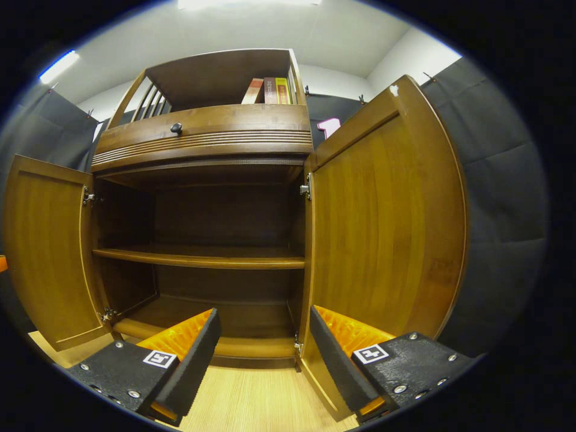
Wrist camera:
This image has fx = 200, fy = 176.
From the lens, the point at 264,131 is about 0.355 metres away.
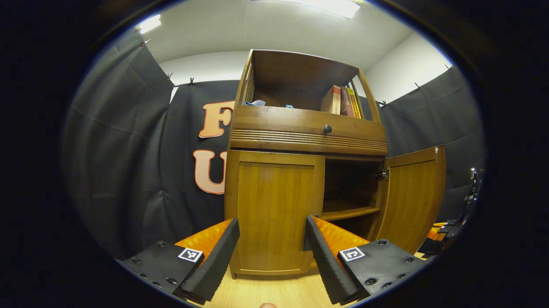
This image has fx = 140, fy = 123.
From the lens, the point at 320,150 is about 0.408 metres away.
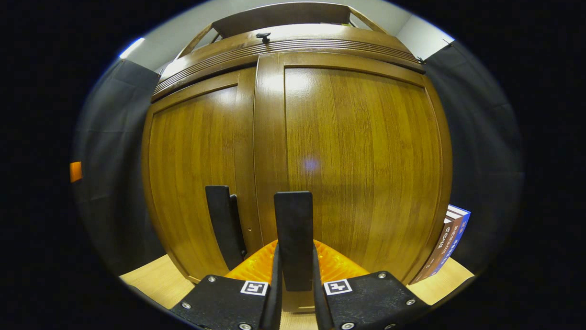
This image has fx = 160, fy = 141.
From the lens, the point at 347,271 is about 0.072 metres away.
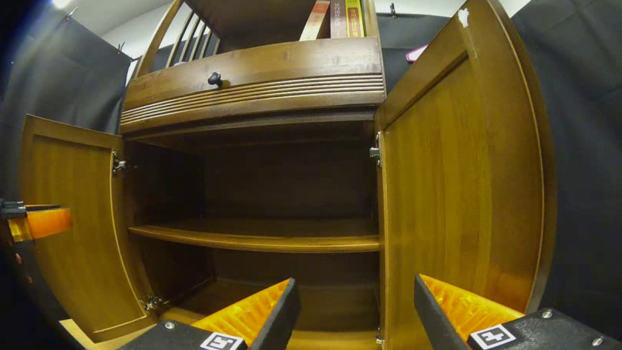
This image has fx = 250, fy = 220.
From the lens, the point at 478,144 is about 0.110 metres away.
